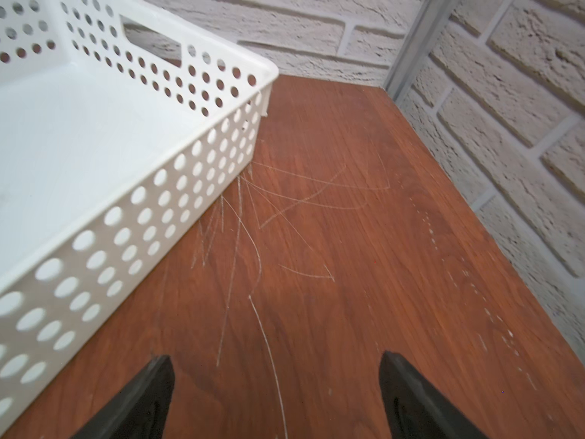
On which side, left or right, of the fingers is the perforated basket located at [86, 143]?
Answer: Left
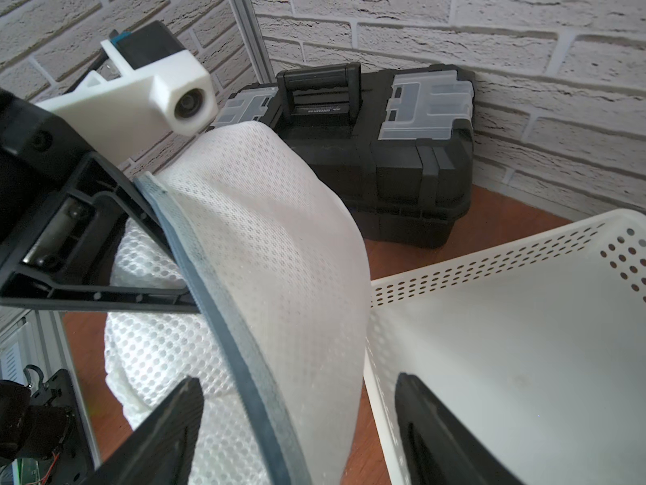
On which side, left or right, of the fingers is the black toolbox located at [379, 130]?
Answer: Right
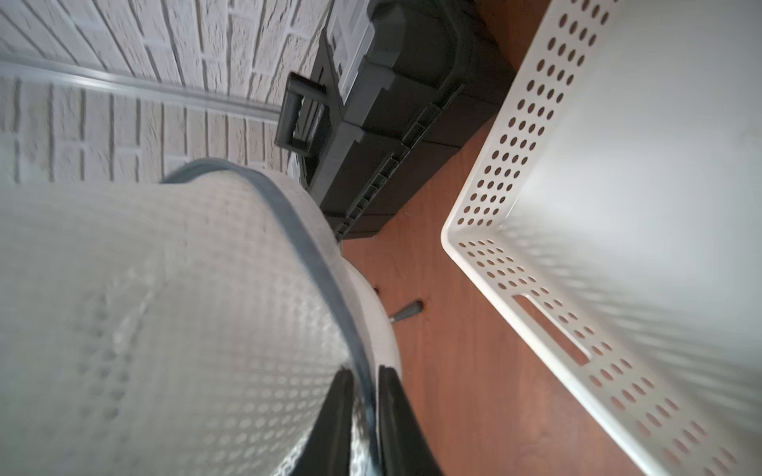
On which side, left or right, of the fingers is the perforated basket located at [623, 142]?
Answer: Right
